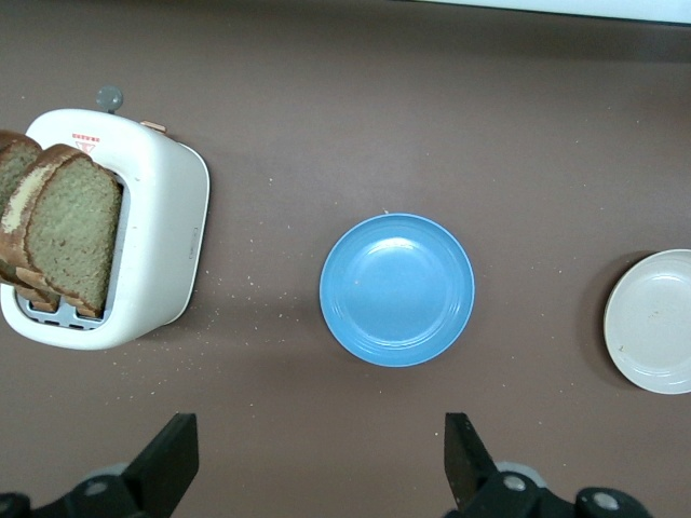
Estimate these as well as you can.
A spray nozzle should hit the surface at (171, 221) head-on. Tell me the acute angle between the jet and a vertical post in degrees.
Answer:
about 90°
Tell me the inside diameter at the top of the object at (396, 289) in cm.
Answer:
about 18.4 cm
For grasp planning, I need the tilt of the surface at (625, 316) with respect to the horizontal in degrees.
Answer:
about 8°
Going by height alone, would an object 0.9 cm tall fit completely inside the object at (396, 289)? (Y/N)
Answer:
Y
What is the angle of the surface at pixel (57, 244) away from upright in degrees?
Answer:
about 1°
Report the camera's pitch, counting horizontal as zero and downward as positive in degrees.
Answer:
about 86°
